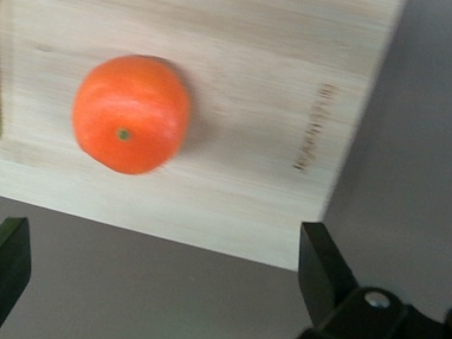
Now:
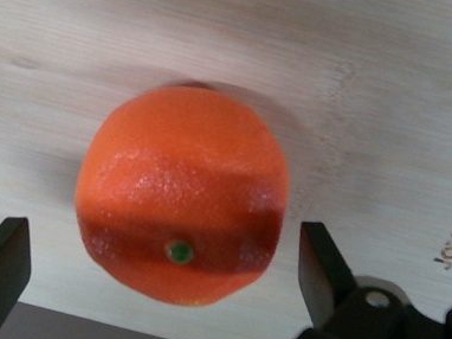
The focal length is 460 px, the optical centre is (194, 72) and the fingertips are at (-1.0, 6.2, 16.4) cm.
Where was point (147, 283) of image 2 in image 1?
[109, 158]
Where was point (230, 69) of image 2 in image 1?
[158, 48]
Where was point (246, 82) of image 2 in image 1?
[168, 55]
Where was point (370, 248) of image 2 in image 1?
[253, 160]
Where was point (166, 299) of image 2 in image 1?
[120, 167]
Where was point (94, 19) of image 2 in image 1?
[83, 22]
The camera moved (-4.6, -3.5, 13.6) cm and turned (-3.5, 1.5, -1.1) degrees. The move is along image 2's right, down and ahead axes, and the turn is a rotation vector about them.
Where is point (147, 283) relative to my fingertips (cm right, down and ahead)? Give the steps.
Same point in image 1: (109, 158)
Lens distortion: small
Corrected for the turn = (109, 158) rotated by (3.5, -1.5, 1.1) degrees = (96, 128)
Shift in y = 128 - 283 = -155 px
Pixels from centre = 128 - 72 = 56 px
Depth = (focal length · move down - pixels from centre · move ahead) / shift = (460 · (-3.5) - 56 · 13.6) / (-155) = (-1610 - 761.6) / (-155) = -2371.6 / (-155) = 15.3 cm
Right of the camera = (x - centre x) · depth / focal length = (147 - 194) · 15.3 / 460 = -1.6 cm
Down from the camera = (y - centre y) · depth / focal length = (283 - 72) · 15.3 / 460 = 7.0 cm
From the fingertips = (right, down, depth) - fingertips = (-1.6, 7.0, 15.3) - (-1.0, 6.2, 16.4) = (-0.6, 0.8, -1.1) cm
Would closing now pinch that exact spot? yes
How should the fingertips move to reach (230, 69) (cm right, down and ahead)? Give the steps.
Same point in image 1: (158, 48)
Lens distortion: small
Corrected for the turn = (158, 48) rotated by (3.5, -1.5, 1.1) degrees = (146, 19)
Shift in x = 146 - 230 = -84 px
Pixels from centre = 146 - 194 = -48 px
Depth = (focal length · move right - pixels from centre · move ahead) / shift = (460 · (-4.6) - (-48) · 13.6) / (-84) = (-2116 - (-652.8)) / (-84) = -1463.2 / (-84) = 17.4 cm
Right of the camera = (x - centre x) · depth / focal length = (230 - 194) · 17.4 / 460 = 1.4 cm
Down from the camera = (y - centre y) · depth / focal length = (69 - 72) · 17.4 / 460 = -0.1 cm
From the fingertips = (right, down, depth) - fingertips = (1.4, -0.1, 17.4) - (-1.0, 6.2, 16.4) = (2.4, -6.3, 1.0) cm
Would closing now pinch that exact spot? no
